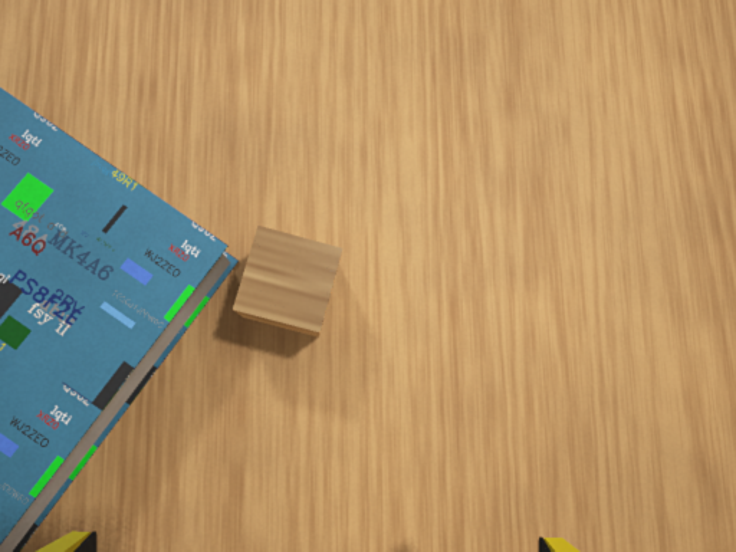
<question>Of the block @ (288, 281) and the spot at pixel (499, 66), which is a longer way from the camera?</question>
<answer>the spot at pixel (499, 66)</answer>
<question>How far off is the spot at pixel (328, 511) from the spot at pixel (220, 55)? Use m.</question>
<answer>approx. 0.146 metres</answer>
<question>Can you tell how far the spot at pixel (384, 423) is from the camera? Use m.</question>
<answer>approx. 0.169 metres</answer>
